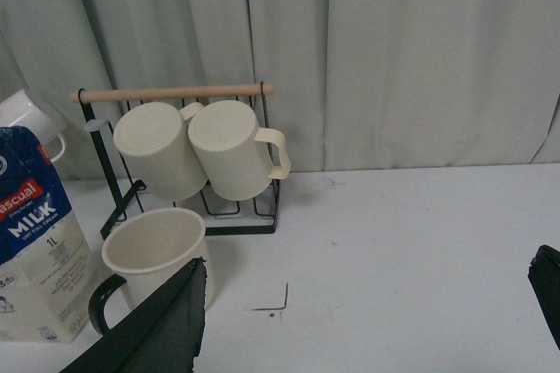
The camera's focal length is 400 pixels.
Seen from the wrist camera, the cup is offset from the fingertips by 0.188 m left.
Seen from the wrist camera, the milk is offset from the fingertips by 0.254 m left.
